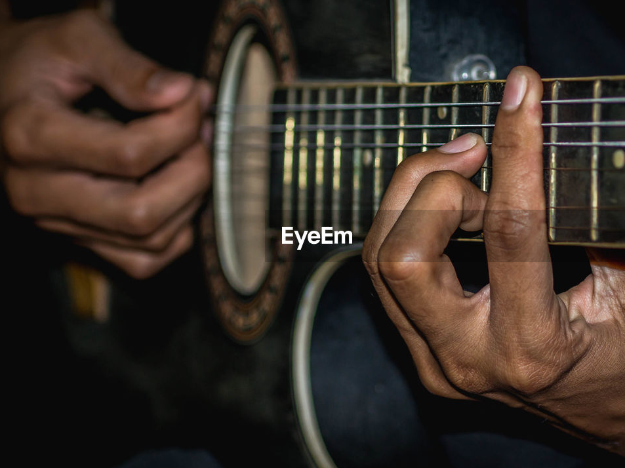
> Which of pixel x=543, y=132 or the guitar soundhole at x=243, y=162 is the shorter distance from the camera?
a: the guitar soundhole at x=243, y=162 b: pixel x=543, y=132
b
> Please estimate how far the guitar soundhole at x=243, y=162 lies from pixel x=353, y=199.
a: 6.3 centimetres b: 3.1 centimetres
a
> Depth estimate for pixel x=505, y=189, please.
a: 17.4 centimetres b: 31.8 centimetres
a
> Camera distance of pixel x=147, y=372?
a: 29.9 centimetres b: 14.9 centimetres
a
